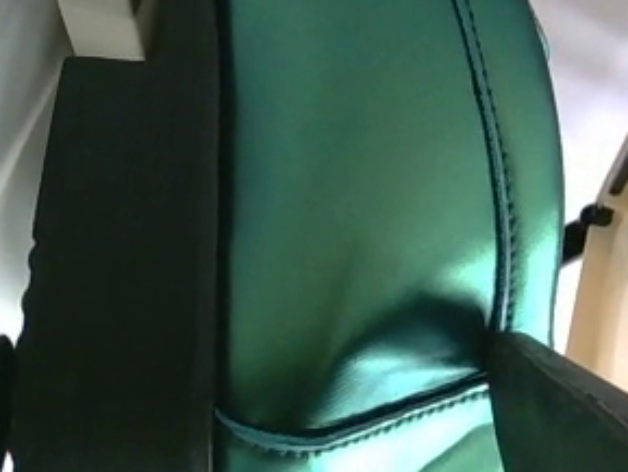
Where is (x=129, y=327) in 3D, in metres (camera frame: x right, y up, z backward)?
(-0.031, -0.015, -0.139)

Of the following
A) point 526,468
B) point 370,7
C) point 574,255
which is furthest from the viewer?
point 574,255

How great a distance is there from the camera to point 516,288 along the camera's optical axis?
0.142 m

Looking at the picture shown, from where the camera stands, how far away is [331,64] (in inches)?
5.84

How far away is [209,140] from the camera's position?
147mm

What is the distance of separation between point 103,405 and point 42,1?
0.134 meters

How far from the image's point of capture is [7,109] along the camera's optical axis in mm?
224

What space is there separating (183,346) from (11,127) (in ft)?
0.393

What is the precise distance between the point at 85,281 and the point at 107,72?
0.040 metres

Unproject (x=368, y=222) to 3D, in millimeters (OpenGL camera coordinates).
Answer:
(9, 2, -139)

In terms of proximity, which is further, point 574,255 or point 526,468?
point 574,255

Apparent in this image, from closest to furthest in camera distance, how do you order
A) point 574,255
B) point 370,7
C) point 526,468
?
1. point 526,468
2. point 370,7
3. point 574,255

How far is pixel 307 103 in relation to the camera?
0.476 ft

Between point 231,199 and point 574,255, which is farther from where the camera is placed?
point 574,255

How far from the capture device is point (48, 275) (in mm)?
142

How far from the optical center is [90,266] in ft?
0.467

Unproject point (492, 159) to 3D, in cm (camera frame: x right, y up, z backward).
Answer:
(2.8, 1.2, -14.0)

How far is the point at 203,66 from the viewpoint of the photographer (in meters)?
0.150

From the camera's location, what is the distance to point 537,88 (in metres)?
0.151

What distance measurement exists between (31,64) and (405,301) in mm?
142

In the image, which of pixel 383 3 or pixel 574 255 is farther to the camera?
pixel 574 255

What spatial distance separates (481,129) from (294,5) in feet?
0.130

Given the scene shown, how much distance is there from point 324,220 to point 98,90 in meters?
0.050
